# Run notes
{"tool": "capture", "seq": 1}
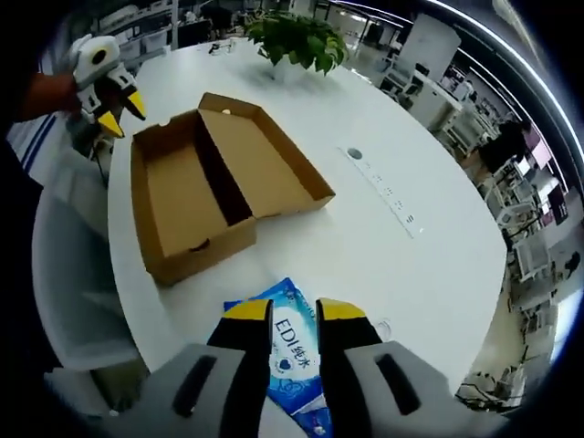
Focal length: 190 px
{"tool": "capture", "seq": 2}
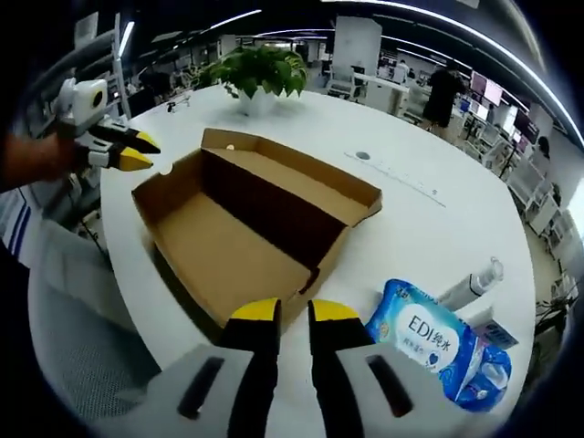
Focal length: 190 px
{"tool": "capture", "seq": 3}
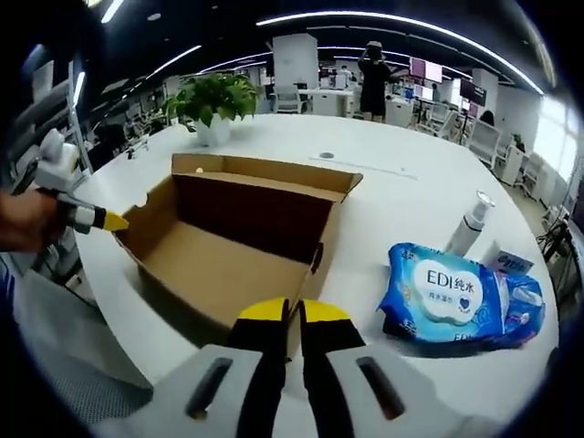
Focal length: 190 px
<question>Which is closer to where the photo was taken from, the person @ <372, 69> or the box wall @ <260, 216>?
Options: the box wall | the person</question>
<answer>the box wall</answer>
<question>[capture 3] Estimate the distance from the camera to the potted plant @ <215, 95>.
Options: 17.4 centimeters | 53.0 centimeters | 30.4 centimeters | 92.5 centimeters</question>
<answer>53.0 centimeters</answer>
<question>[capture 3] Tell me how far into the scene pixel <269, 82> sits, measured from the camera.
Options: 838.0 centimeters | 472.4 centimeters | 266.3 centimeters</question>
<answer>472.4 centimeters</answer>
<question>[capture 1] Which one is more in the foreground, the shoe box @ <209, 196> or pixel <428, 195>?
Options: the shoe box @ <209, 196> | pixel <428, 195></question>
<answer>the shoe box @ <209, 196></answer>
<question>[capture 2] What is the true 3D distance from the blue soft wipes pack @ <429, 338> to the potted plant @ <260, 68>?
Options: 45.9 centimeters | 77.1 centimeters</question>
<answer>77.1 centimeters</answer>
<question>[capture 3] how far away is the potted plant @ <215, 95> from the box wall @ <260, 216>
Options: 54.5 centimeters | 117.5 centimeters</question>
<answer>54.5 centimeters</answer>
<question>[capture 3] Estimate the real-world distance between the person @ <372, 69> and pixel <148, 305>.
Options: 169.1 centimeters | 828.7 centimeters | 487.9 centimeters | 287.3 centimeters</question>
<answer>287.3 centimeters</answer>
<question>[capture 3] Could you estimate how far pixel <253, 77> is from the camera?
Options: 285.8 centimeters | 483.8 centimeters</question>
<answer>483.8 centimeters</answer>
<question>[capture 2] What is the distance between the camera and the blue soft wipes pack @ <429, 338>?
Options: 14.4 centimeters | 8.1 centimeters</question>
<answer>14.4 centimeters</answer>
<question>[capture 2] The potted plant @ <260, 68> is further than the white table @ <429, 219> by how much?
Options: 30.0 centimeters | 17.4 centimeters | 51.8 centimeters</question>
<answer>17.4 centimeters</answer>
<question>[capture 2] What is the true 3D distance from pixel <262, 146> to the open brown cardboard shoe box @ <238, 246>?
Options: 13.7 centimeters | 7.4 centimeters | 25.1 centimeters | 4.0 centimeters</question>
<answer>25.1 centimeters</answer>
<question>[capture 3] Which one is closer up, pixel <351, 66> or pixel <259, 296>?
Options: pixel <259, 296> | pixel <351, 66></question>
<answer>pixel <259, 296></answer>
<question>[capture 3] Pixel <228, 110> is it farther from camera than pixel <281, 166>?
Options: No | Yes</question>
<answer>Yes</answer>
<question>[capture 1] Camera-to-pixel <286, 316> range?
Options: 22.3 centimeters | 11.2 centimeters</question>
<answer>22.3 centimeters</answer>
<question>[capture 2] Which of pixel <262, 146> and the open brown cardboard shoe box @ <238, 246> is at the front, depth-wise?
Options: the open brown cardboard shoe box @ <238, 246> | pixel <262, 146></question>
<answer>the open brown cardboard shoe box @ <238, 246></answer>
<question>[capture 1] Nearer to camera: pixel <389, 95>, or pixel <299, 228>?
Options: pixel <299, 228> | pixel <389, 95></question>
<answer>pixel <299, 228></answer>
